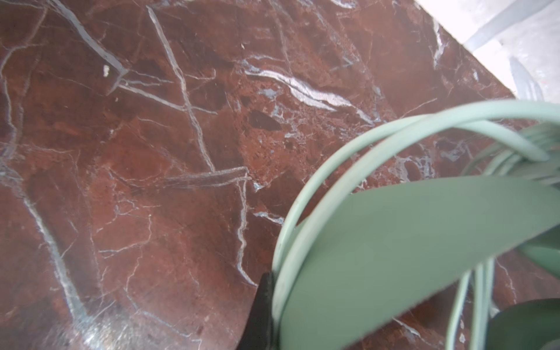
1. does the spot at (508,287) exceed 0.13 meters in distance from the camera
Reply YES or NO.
YES
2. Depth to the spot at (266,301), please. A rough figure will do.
0.08 meters
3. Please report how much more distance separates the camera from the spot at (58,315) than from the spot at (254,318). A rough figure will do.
0.04 meters
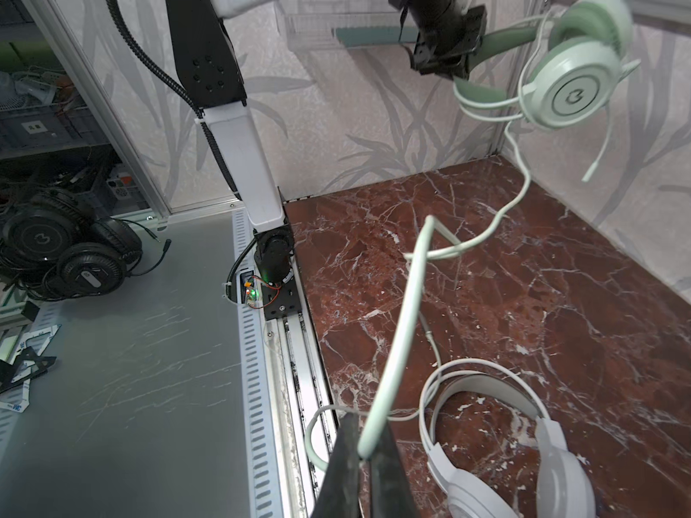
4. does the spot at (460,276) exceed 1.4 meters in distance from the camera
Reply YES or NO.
NO
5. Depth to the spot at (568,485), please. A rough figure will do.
0.30 meters
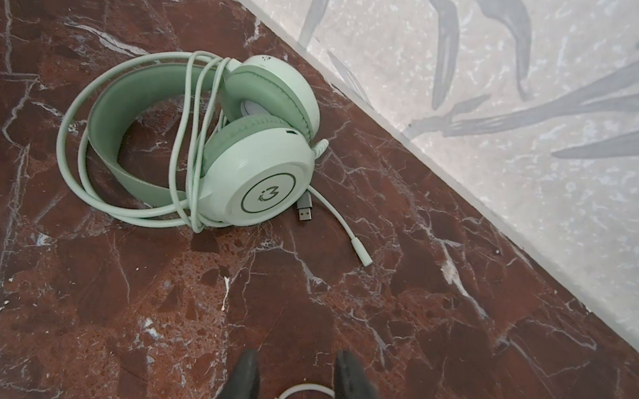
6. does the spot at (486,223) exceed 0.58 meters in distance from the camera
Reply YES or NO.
NO
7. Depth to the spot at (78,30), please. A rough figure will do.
0.33 meters
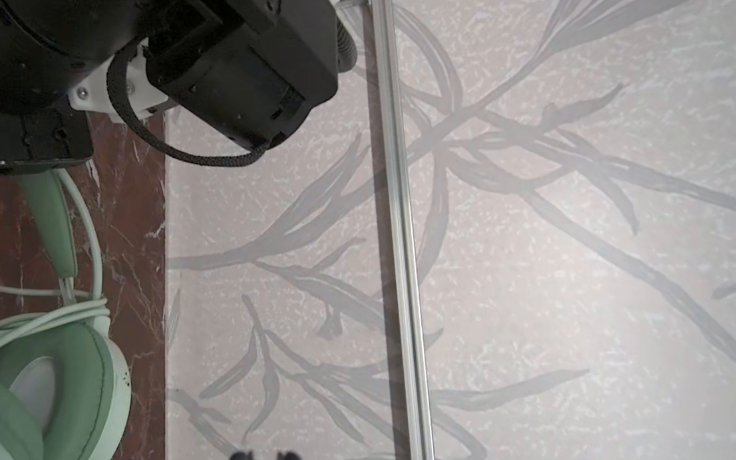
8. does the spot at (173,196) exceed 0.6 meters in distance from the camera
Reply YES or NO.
YES
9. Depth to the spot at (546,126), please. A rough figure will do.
0.70 meters
